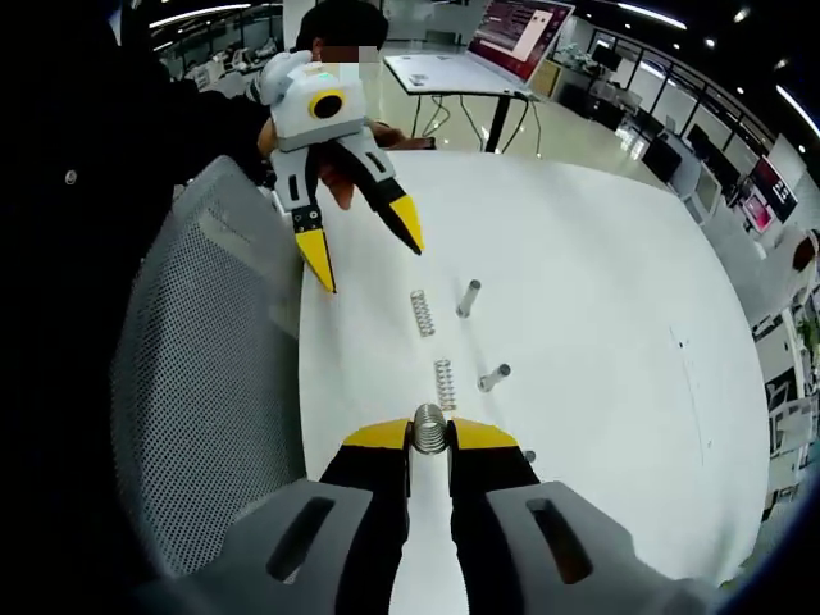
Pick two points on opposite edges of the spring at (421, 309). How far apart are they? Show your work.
Actual size ≈ 5.4 cm
Edges: (416, 291), (428, 336)
Size in the image = √((428 - 416)² + (336 - 291)²) = 47 px
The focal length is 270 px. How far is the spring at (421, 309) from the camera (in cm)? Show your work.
Depth = focal length · actual size / size in the image = 270 · 5.4 / 47 = 31.0 cm
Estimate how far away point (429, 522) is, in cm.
19.6
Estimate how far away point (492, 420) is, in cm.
25.1
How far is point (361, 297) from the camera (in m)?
0.311
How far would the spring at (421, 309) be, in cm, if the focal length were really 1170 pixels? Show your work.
Depth = focal length · actual size / size in the image = 1170 · 5.4 / 47 = 134.4 cm
